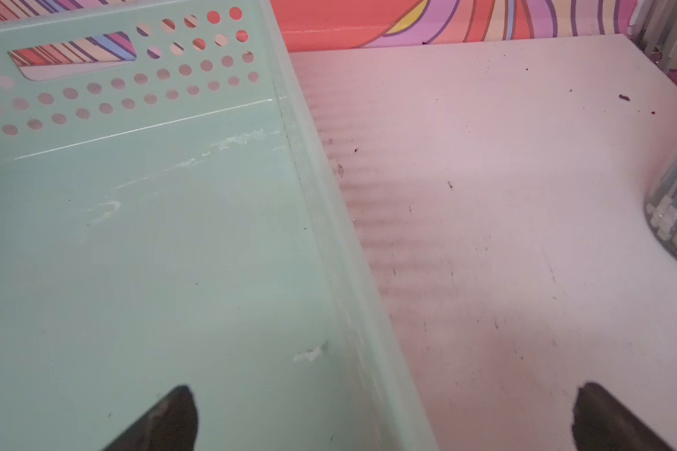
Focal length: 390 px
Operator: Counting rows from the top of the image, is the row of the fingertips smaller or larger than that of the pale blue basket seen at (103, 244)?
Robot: The row number is larger for the fingertips.
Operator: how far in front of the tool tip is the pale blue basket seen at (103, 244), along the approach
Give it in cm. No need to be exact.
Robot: Around 12 centimetres to go.
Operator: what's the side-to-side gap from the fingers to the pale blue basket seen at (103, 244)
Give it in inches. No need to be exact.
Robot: My estimate is 6 inches to the left.
